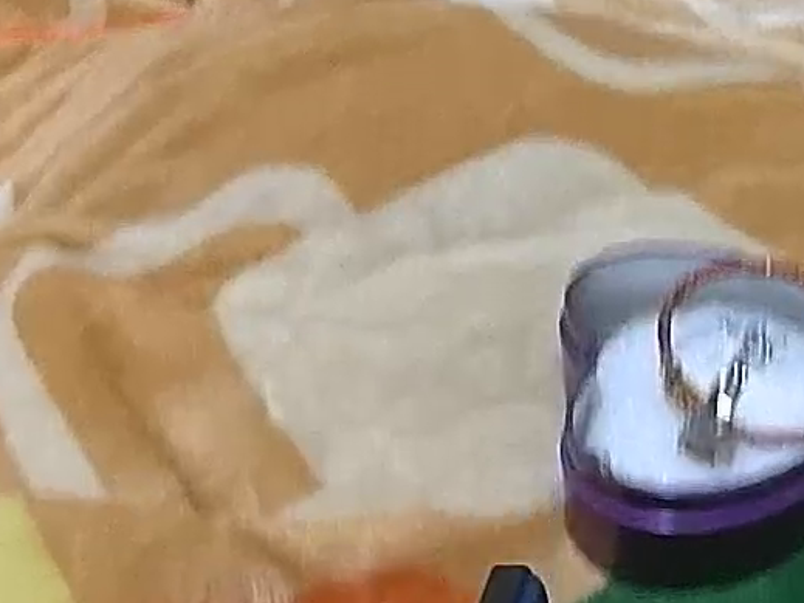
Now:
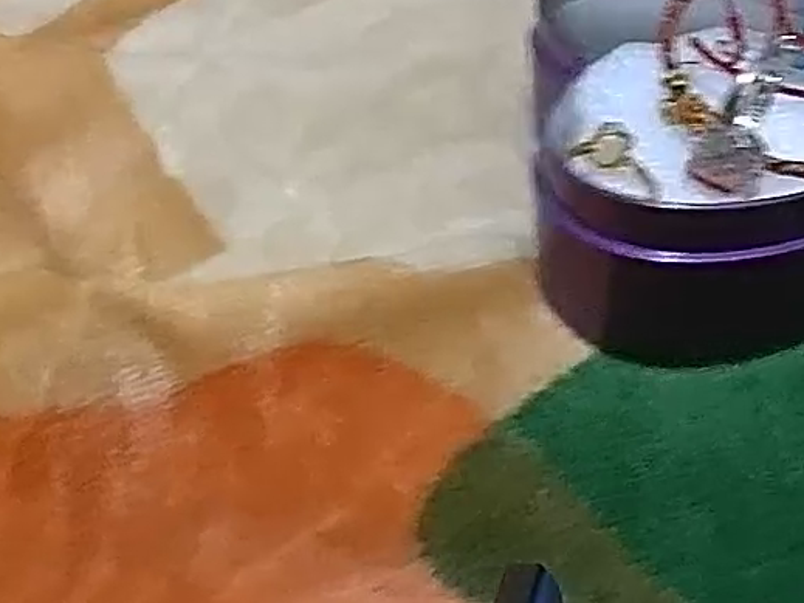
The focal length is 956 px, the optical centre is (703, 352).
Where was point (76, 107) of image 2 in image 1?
[193, 355]
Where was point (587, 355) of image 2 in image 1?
[602, 584]
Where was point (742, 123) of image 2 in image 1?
[724, 402]
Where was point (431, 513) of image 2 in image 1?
out of view
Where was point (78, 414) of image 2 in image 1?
out of view
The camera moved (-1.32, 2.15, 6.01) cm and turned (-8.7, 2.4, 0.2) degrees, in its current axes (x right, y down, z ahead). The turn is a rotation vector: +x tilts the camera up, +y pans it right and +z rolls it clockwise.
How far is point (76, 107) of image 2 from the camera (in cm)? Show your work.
Match in image 1: (193, 355)
Lens distortion: too large to triangulate
Estimated depth ≈ 18.6 cm
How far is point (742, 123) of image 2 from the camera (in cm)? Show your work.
Match in image 1: (724, 402)
Lens distortion: small
Without the rotation = (724, 402) rotated by (8.7, -2.4, -0.2) degrees = (684, 256)
Parallax in y = 256 − 123 = 133 px
Pixels from centre = 256 − 352 = -96 px
Depth = (focal length × move down − pixels from centre × move ahead) ÷ parallax = (956 × 2.15 − (-96) × 6.01) ÷ 133 = (2055.4 − (-576.96)) ÷ 133 = 2632.36 ÷ 133 = 19.8 cm
